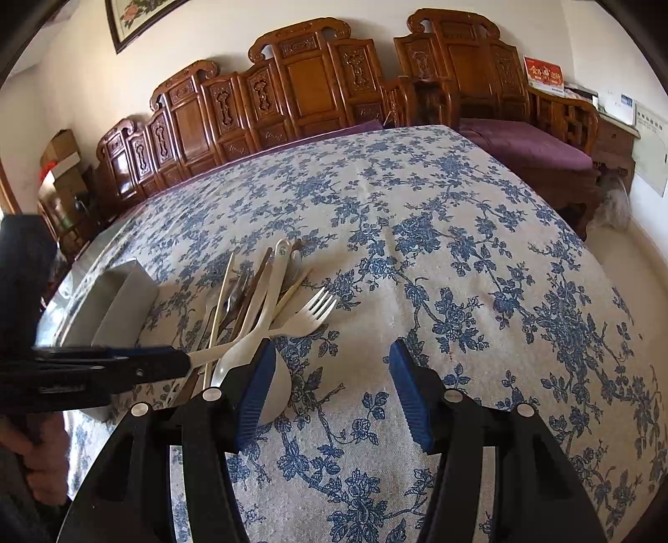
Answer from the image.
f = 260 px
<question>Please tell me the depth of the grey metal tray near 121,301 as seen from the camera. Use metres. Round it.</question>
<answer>Its depth is about 0.22 metres.</answer>
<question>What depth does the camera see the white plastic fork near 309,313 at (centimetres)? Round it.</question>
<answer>21 centimetres from the camera.</answer>
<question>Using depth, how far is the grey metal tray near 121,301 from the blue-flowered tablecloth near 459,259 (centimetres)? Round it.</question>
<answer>~36 centimetres</answer>
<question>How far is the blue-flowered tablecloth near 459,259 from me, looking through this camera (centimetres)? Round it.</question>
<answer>About 21 centimetres from the camera.</answer>
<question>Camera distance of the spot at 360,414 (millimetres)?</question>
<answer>I'd estimate 144 millimetres.</answer>
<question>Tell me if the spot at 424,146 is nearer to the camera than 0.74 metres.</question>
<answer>Yes</answer>
